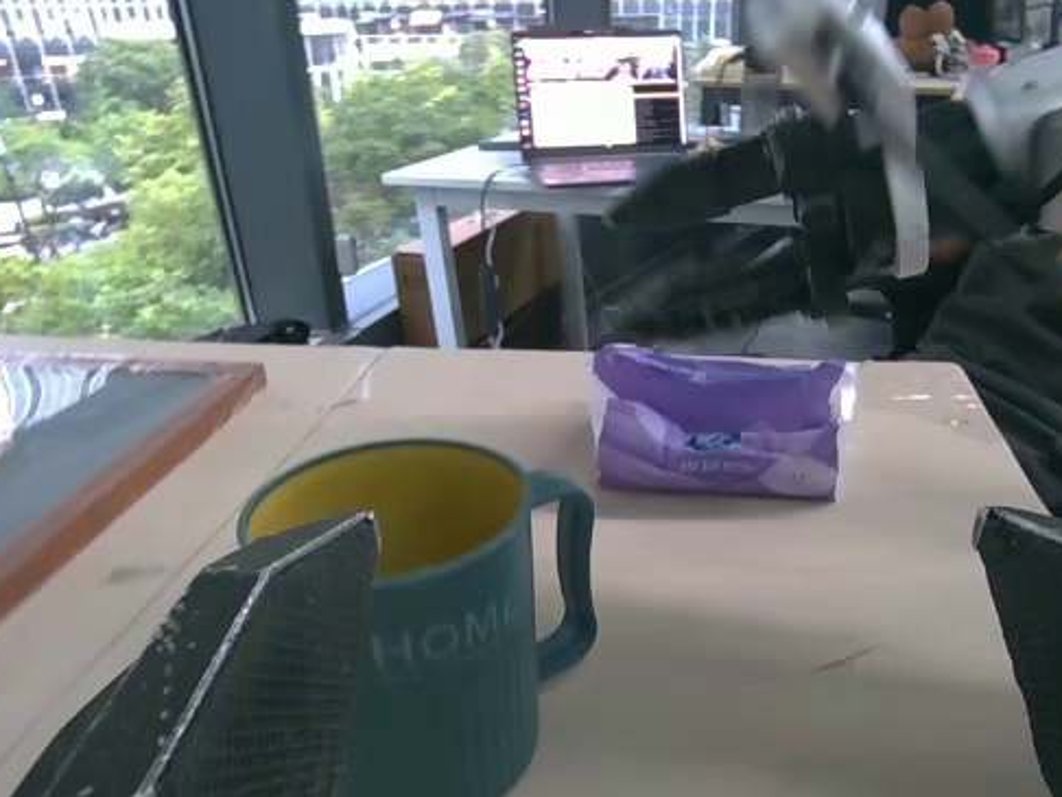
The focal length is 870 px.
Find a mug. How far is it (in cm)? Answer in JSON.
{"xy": [427, 614], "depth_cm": 21.5}
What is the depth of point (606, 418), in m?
0.414
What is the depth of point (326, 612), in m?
0.085
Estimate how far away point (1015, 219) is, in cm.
29.1
